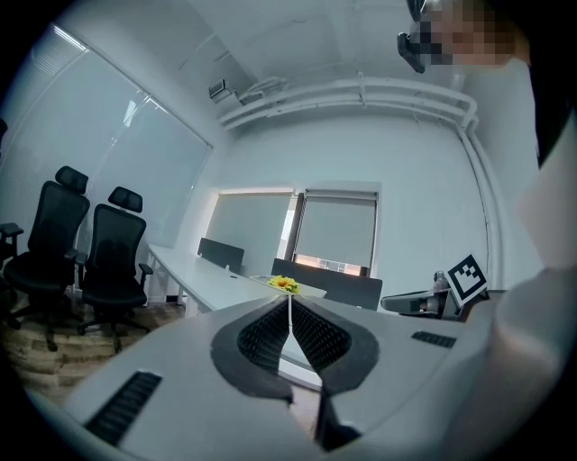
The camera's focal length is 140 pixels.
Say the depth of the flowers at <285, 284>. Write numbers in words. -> Two feet
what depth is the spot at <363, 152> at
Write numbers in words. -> Four feet
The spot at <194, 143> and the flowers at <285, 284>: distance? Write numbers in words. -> Seven feet
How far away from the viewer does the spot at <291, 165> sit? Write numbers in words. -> Five feet
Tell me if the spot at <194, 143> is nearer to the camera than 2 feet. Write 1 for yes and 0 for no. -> 0
